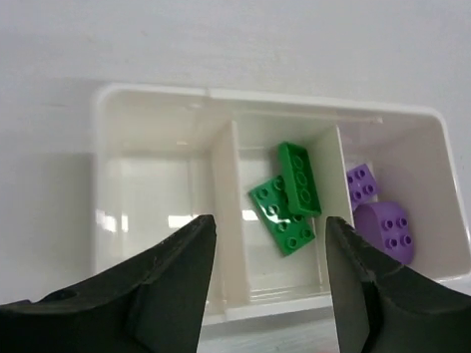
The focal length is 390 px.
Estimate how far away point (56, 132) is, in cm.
29.4
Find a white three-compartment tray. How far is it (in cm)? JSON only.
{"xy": [183, 154], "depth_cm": 32.5}
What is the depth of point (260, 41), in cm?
39.2
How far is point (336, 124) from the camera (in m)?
0.314
